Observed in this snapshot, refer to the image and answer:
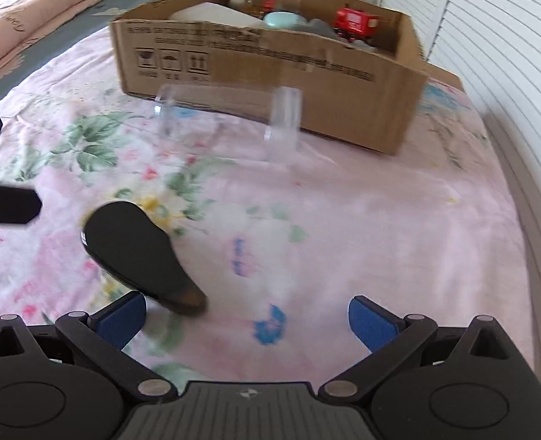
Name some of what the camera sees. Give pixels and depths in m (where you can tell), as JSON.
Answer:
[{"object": "folded quilt", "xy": [26, 5], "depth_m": 0.511}, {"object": "cardboard box", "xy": [268, 60], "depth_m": 0.201}, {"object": "clear plastic container", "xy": [230, 123]}]

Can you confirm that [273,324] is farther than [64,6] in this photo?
No

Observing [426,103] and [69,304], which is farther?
[426,103]

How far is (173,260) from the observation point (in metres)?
0.154

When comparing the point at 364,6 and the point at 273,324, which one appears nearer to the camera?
the point at 273,324

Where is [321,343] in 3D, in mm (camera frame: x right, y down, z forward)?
(26, 61, 148)

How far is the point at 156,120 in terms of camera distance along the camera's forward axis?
240 millimetres

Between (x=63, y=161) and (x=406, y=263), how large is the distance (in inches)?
10.07

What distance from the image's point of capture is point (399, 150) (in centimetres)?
24.6

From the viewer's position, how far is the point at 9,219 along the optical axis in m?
0.098

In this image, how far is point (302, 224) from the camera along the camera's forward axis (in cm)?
19.1

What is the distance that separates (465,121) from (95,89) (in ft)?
1.321

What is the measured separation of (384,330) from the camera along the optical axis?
0.101 m

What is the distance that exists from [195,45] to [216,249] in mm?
151

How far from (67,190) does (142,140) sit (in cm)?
6.9

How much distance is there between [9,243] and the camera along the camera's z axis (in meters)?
0.157

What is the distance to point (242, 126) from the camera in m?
0.242

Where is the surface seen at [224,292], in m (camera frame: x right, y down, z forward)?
(-0.024, 0.037, 0.159)
